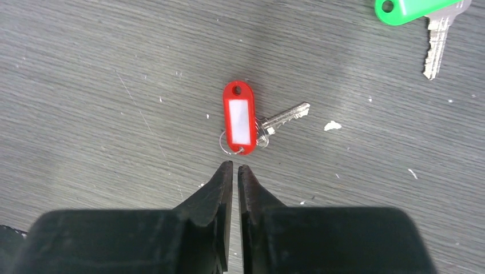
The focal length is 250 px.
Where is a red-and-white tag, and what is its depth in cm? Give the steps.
Pixel: (238, 96)
Endpoints: (236, 81), (243, 154)
Apparent size = sqrt((243 - 236)^2 + (154 - 81)^2) = 73 px
Real size ≈ 4.8 cm
Depth = focal length * real size / apparent size = 250 * 4.8 / 73 = 16.4 cm
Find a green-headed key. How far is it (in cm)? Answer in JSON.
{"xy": [396, 16], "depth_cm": 12.4}
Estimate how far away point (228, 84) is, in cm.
15.1
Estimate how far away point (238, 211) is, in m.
0.20
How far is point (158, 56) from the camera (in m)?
0.16
